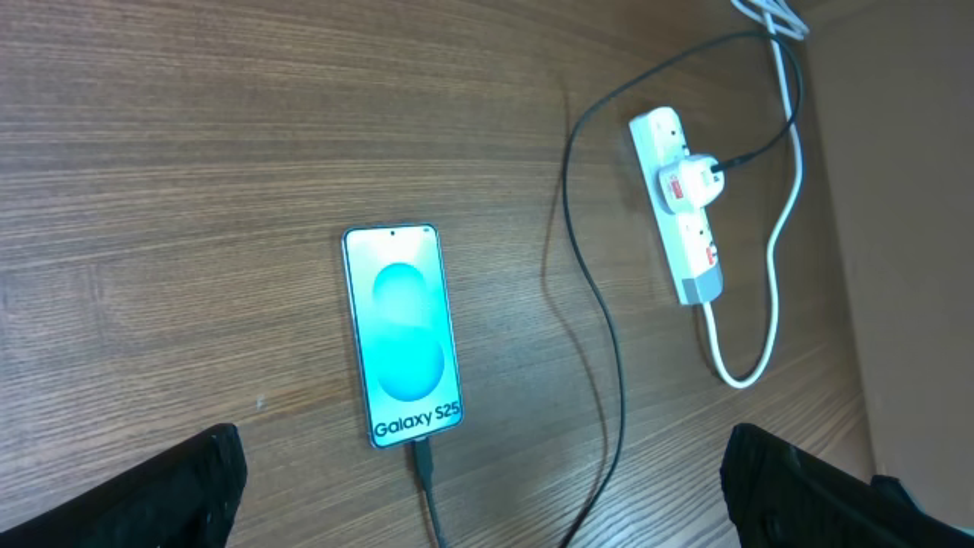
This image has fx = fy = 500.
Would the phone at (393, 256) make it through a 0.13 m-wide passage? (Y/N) Y
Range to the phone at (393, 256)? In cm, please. About 33.5 cm
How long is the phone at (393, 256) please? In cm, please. About 14.4 cm
